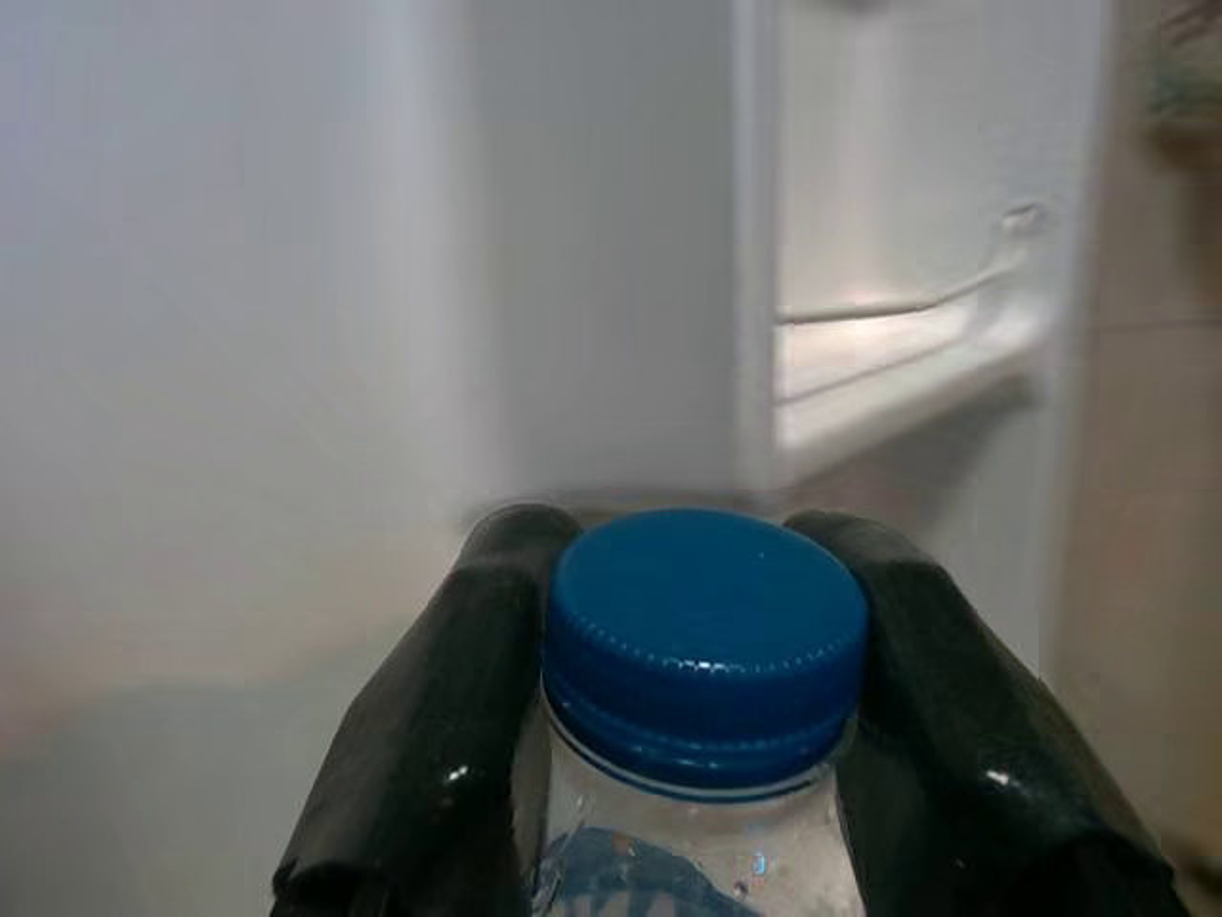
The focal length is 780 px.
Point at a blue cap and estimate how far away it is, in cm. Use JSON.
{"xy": [703, 642], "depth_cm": 6.4}
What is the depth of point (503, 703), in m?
0.062
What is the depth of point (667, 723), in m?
0.062
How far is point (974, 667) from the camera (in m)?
0.064
